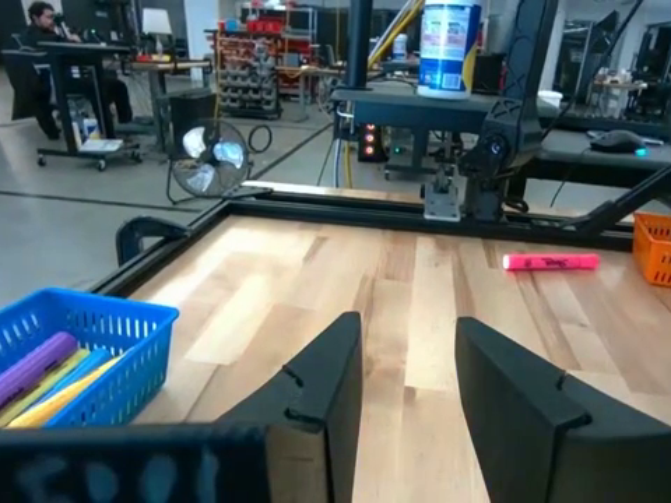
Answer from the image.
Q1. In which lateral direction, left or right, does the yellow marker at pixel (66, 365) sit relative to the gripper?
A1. left

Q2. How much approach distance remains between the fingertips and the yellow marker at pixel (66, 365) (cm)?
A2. 17.5 cm

